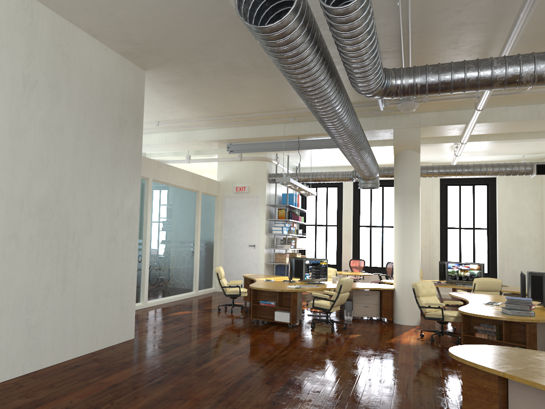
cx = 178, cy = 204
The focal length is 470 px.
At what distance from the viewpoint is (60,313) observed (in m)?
6.07

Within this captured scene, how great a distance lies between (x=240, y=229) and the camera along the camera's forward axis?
48.6 feet

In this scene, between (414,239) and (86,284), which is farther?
(414,239)

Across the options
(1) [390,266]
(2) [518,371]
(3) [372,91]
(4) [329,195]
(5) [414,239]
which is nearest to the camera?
(2) [518,371]

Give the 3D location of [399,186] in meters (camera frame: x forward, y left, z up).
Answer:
(10.21, -4.80, 0.40)

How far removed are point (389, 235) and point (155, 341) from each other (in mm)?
18345

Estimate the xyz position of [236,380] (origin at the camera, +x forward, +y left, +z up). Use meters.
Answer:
(5.58, -0.68, -2.08)

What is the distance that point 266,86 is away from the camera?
27.9ft

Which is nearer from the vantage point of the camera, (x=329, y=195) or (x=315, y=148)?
(x=315, y=148)

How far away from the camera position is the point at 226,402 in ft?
15.8

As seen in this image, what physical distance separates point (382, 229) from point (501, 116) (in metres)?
7.90

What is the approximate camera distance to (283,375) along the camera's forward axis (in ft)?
19.2

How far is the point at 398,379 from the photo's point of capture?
588 centimetres

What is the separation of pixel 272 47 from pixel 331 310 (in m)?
6.25

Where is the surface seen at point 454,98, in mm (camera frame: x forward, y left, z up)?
(8695, -5095, 1956)

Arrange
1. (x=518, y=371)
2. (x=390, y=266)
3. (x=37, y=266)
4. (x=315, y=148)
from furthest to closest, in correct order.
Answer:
(x=390, y=266) > (x=315, y=148) > (x=37, y=266) > (x=518, y=371)

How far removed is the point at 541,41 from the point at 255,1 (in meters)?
4.73

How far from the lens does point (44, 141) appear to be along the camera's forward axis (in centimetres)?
580

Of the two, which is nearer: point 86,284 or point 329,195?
point 86,284

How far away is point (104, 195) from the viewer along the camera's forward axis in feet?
22.7

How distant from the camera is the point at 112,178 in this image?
7.11 m

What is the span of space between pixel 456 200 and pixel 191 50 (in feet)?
65.7

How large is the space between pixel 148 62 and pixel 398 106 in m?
4.90
